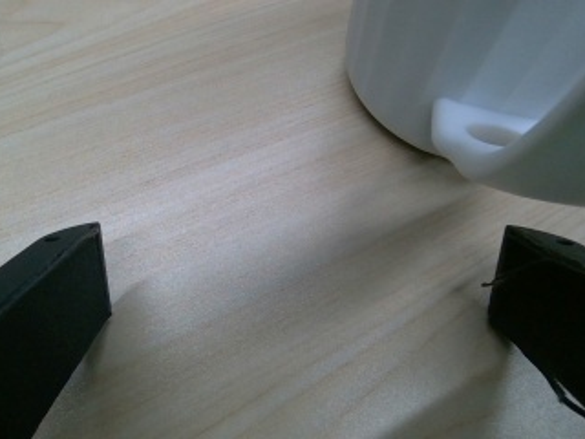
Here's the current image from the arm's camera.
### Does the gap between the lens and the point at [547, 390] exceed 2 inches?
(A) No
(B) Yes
B

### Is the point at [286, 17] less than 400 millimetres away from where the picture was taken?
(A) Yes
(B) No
A

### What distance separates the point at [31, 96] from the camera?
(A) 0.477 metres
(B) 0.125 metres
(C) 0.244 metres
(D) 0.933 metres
B

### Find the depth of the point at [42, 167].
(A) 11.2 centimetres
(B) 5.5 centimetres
A

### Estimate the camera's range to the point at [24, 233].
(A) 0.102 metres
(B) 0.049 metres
A

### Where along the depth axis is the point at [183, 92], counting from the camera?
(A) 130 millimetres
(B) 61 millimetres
A

